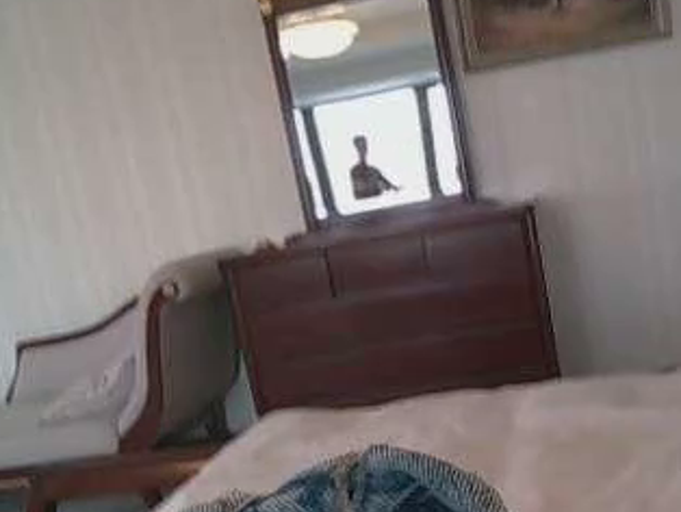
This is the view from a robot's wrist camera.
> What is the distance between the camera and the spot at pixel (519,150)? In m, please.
3.35 meters
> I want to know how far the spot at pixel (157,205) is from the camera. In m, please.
3.73 meters
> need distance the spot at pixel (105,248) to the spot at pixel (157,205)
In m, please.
0.31 meters
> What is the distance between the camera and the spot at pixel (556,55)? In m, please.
3.27 meters
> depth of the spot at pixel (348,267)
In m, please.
3.08 meters
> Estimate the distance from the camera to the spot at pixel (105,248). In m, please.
3.81 meters
